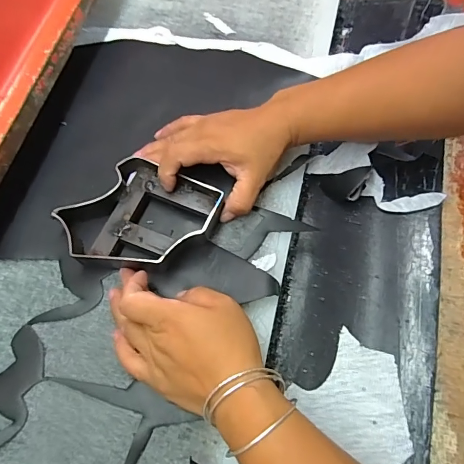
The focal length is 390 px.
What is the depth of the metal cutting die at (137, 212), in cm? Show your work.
Opposite edges: (71, 257), (200, 181)
Physical size ≈ 14.3 cm
Size in the image = √((200 - 71)² + (257 - 181)²) = 150 px
Distance = focal length × physical size / size in the image = 390 × 14.3 / 150 = 37.2 cm
